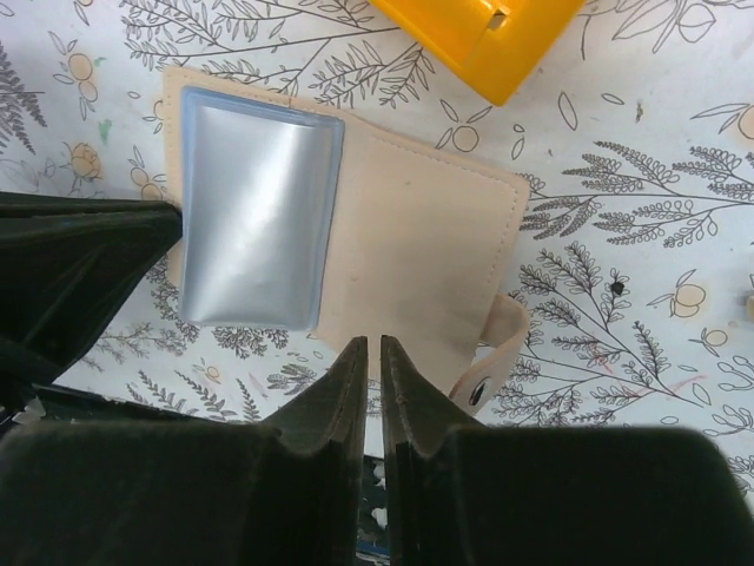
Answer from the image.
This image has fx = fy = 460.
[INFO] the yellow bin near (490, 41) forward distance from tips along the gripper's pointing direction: 4cm
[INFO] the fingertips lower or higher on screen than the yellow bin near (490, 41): Lower
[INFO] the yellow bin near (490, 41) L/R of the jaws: Right
